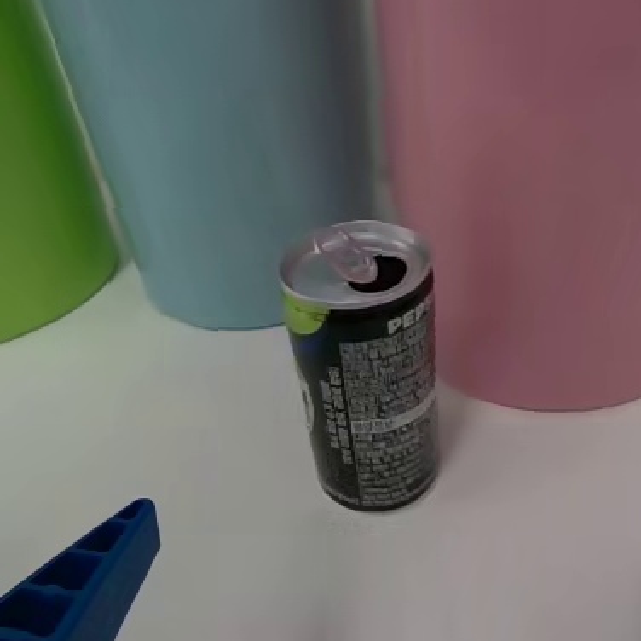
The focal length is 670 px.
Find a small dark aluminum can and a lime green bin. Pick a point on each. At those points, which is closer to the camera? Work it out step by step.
Small dark aluminum can: at (365, 369), depth ≈ 22.0 cm
Lime green bin: at (43, 183), depth ≈ 36.2 cm
Comparison: 22.0 < 36.2
Answer: small dark aluminum can
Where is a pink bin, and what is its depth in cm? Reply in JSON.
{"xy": [578, 96], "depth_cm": 22.1}
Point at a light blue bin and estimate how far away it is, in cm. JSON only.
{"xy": [215, 60], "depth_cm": 28.8}
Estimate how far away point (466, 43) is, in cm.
22.2
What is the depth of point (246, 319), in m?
0.37
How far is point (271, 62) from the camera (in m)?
0.30
